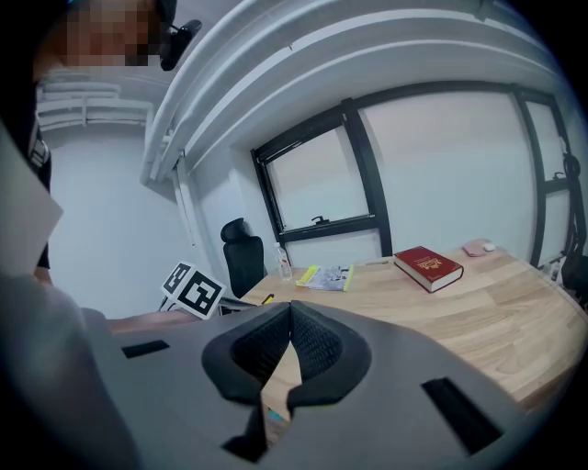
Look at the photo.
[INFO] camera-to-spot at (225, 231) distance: 115.2 cm
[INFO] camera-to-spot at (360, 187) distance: 95.5 cm
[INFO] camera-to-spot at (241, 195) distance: 108.1 cm
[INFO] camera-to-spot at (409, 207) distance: 78.4 cm
